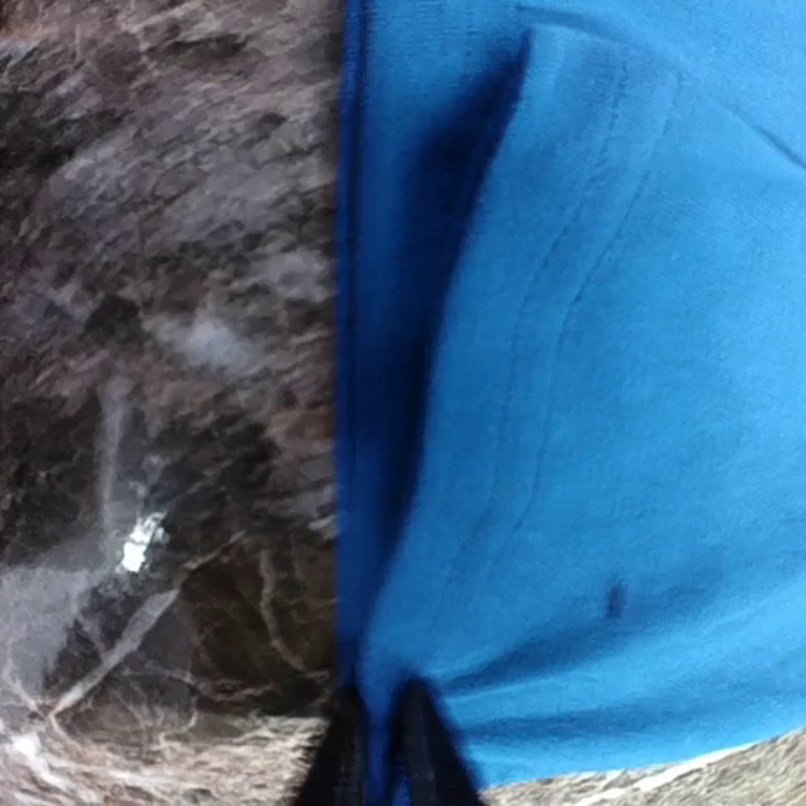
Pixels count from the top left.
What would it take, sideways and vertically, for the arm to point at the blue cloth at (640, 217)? Right 35 mm and up 79 mm
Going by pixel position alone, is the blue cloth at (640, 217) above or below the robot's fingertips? Above
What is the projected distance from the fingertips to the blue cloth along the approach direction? 15 mm
